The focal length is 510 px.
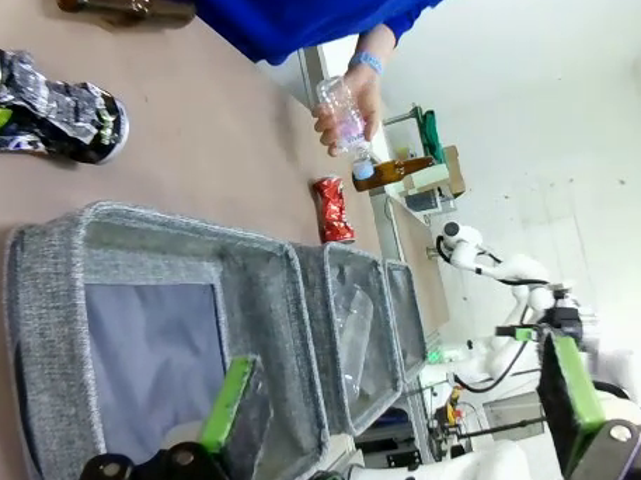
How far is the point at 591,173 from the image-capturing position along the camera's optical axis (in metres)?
3.308

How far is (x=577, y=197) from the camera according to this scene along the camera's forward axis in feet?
10.957

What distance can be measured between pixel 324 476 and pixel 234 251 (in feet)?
2.087

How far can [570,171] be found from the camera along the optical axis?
3372 mm

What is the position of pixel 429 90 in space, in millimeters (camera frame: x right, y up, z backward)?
(790, 1071, -3494)

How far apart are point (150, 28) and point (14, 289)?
35.3 centimetres

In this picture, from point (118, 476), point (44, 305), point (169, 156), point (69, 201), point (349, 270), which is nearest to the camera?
point (118, 476)

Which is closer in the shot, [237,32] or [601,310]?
[237,32]

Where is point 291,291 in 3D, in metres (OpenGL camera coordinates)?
(-0.029, -0.051, -0.500)

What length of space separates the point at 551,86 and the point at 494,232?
1.209 metres

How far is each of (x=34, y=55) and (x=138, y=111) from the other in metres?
0.133

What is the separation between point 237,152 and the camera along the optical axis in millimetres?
641

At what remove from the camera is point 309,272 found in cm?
55.0

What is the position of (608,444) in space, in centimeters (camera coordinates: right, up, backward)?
(5.8, -4.1, -8.5)

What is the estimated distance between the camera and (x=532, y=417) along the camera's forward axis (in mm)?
2558

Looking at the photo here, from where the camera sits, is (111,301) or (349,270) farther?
(349,270)

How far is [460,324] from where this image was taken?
3362 mm

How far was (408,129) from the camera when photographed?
8.122 feet

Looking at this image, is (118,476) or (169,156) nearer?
(118,476)

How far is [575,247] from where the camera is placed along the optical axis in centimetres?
330.7

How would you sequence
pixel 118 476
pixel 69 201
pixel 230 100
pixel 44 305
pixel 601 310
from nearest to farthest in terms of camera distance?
1. pixel 118 476
2. pixel 44 305
3. pixel 69 201
4. pixel 230 100
5. pixel 601 310

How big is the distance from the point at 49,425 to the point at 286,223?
0.532m

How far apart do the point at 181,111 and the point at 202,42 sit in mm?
138
